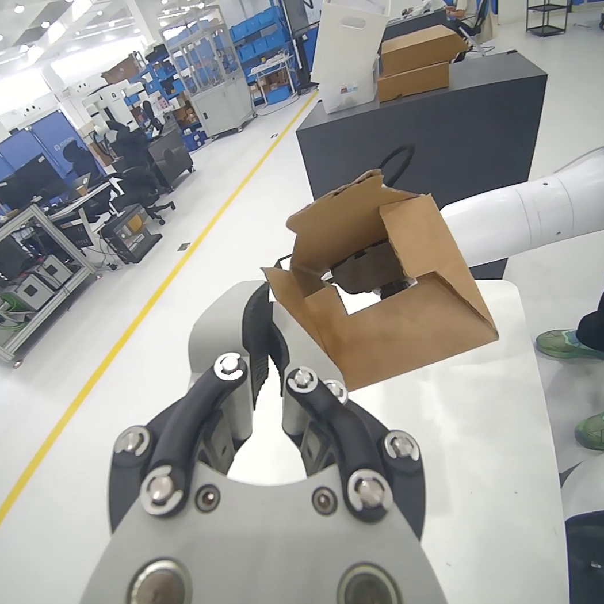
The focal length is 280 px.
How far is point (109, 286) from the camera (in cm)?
274.0
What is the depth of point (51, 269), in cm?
258.1
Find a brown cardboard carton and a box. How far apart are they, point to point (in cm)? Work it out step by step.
Brown cardboard carton: pixel (431, 45), depth ≈ 72.5 cm
Box: pixel (434, 76), depth ≈ 77.3 cm
Offset across the image ≈ 6.8 cm
Depth offset = 77.3 - 72.5 = 4.8 cm
Total distance = sqrt(offset across the image^2 + depth offset^2) = sqrt(6.8^2 + 4.8^2) = 8.3 cm
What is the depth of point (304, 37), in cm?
533.6
